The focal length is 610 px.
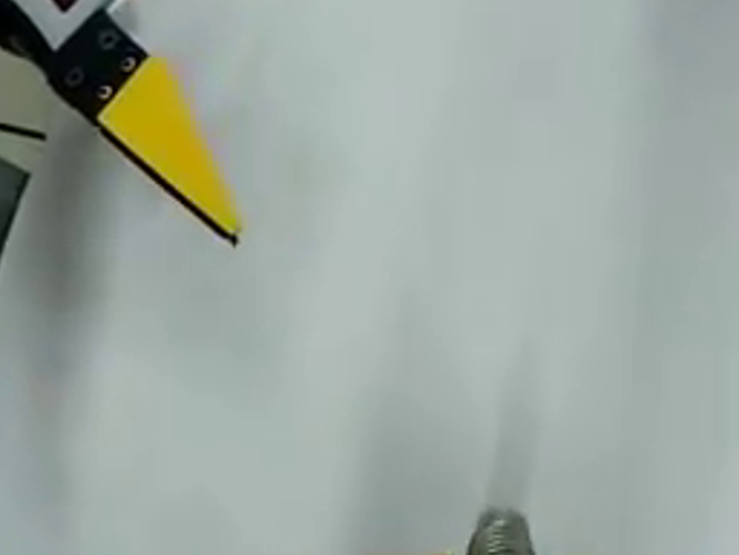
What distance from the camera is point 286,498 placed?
0.196 meters

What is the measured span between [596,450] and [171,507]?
5.92 inches

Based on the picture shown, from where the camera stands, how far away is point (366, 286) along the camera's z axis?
0.215 metres

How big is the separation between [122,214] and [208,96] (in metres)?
0.063

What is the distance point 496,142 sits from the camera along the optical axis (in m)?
0.225

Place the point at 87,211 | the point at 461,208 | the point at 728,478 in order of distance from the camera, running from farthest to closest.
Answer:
the point at 87,211 → the point at 461,208 → the point at 728,478

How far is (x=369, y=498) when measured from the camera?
191 millimetres

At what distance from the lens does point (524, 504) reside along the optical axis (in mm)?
181

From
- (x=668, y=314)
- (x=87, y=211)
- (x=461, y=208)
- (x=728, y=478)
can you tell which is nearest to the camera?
(x=728, y=478)

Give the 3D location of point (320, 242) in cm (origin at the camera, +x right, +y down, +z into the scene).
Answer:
(-1.8, -1.3, 22.4)

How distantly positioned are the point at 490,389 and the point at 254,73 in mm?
169

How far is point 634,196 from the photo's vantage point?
20.8 cm

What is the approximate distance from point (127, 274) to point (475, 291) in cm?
13.9

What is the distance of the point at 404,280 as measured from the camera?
0.699 ft

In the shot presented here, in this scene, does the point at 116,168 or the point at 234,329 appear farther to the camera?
the point at 116,168

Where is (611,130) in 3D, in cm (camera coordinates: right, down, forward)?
(9.2, -5.8, 21.8)

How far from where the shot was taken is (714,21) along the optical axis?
22.8 cm

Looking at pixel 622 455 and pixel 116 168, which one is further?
pixel 116 168

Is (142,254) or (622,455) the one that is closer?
(622,455)

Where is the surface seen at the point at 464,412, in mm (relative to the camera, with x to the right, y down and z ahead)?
(30, 44, 195)

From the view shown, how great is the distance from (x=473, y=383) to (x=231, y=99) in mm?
159

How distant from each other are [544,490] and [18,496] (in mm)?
211

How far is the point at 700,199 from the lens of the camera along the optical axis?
20.3 cm
